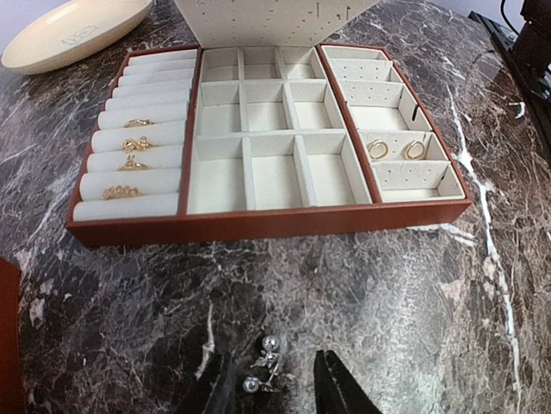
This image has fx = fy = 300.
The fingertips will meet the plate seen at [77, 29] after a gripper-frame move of 24 centimeters to the left, 18 centimeters up and 27 centimeters forward.
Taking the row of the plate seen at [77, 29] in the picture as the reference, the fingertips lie below it.
